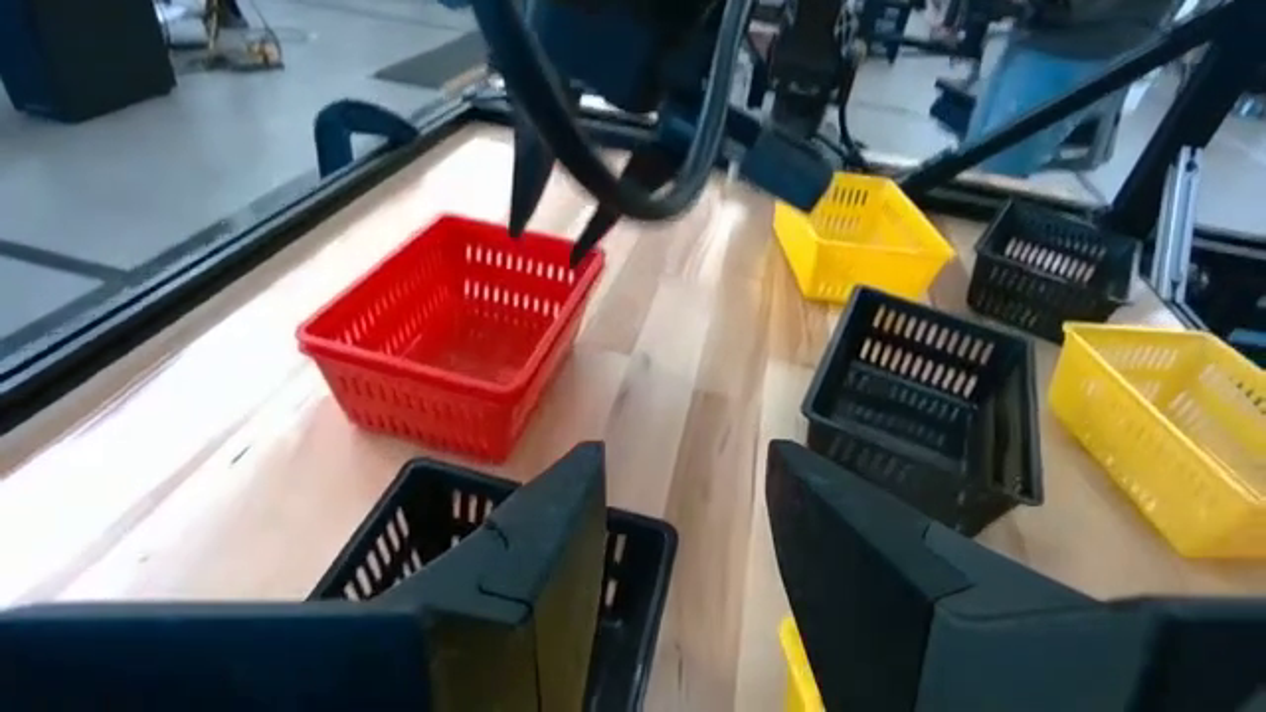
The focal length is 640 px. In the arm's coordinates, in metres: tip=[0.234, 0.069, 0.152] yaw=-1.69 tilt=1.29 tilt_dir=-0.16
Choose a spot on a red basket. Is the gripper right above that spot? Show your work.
Red basket: pixel (438, 345)
Where the gripper would land: below the image
Offset right in the image ≈ -0.115 m
Offset up in the image ≈ 0.249 m
Image right, in the arm's axes = (cos(yaw), sin(yaw)) = (cos(-1.69), sin(-1.69)) = (-0.119, -0.993)
Image up, in the arm's axes = (-sin(yaw), cos(yaw)) = (0.993, -0.119)
Move = offset right × image right + offset up × image up = -0.115 × (-0.119, -0.993) + 0.249 × (0.993, -0.119) = (0.261, 0.085) m
New position = tip + move = (0.234, 0.069) + (0.261, 0.085) = (0.495, 0.154) m
Distance to move = √(0.261² + 0.085²) = 0.274 m
Lined up (within 0.02 m)? 0.274 ≥ 0.02, so no
